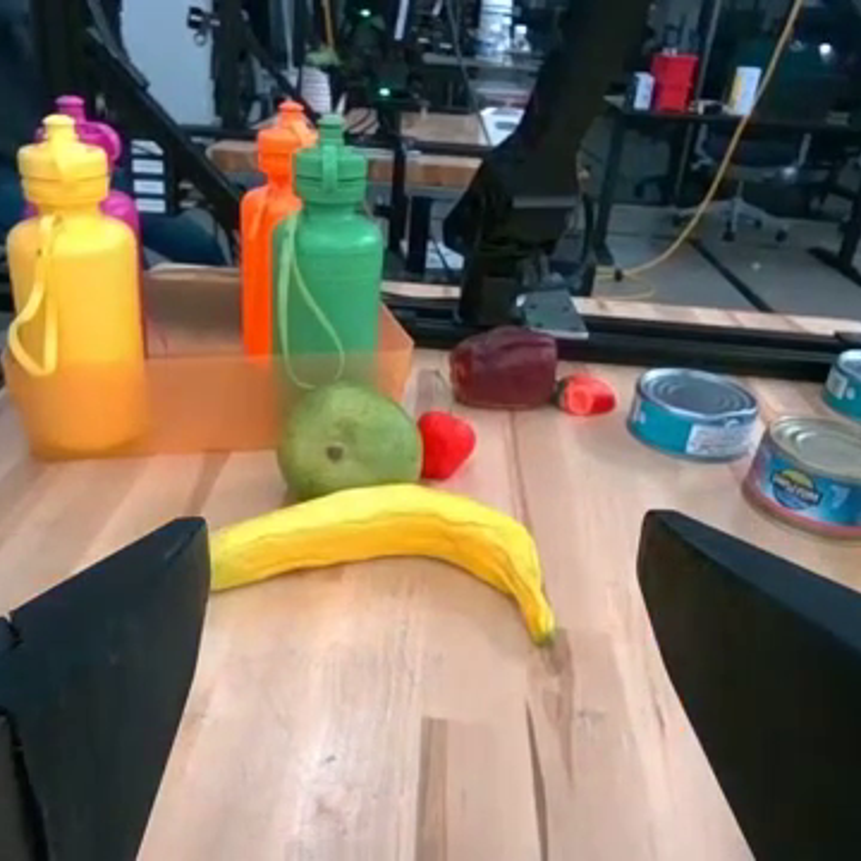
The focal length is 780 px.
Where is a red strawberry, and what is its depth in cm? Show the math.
Position in the image: (446, 429)
Opposite edges: (446, 412), (446, 477)
Size in the image = 477 − 412 = 65 px
Actual size ≈ 4.0 cm
Depth = focal length × actual size / size in the image = 780 × 4.0 / 65 = 48.0 cm
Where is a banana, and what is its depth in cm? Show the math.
Position in the image: (381, 522)
Opposite edges: (235, 524), (542, 574)
Size in the image = √((542 − 235)² + (574 − 524)²) = 311 px
Actual size ≈ 15.1 cm
Depth = focal length × actual size / size in the image = 780 × 15.1 / 311 = 37.9 cm
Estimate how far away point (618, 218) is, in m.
4.42
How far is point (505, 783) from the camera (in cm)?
29.3
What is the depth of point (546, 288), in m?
0.74
